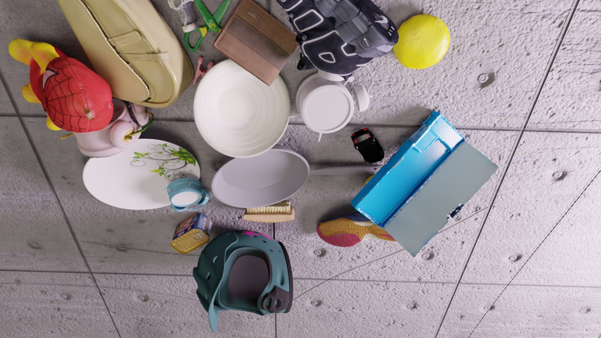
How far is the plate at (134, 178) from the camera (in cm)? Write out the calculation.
Edges: (93, 196), (193, 156)
Physical size parallel to the image plane ≈ 22.6 cm
Size in the image = sqrt((193 - 93)^2 + (196 - 156)^2) = 108 px
Focal length ≈ 430 px
Distance = focal length * physical size / size in the image = 430 * 22.6 / 108 = 90.0 cm
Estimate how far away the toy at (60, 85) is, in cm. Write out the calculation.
Edges: (17, 38), (101, 130)
Physical size parallel to the image plane ≈ 20.7 cm
Size in the image = sqrt((101 - 17)^2 + (130 - 38)^2) = 125 px
Distance = focal length * physical size / size in the image = 430 * 20.7 / 125 = 71.2 cm
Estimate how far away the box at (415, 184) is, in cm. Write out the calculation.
Edges: (464, 137), (381, 227)
Physical size parallel to the image plane ≈ 24.4 cm
Size in the image = sqrt((464 - 381)^2 + (227 - 137)^2) = 122 px
Distance = focal length * physical size / size in the image = 430 * 24.4 / 122 = 86.0 cm
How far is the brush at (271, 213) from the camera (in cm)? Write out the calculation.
Edges: (242, 219), (294, 209)
Physical size parallel to the image plane ≈ 11.9 cm
Size in the image = sqrt((294 - 242)^2 + (219 - 209)^2) = 53 px
Distance = focal length * physical size / size in the image = 430 * 11.9 / 53 = 96.5 cm
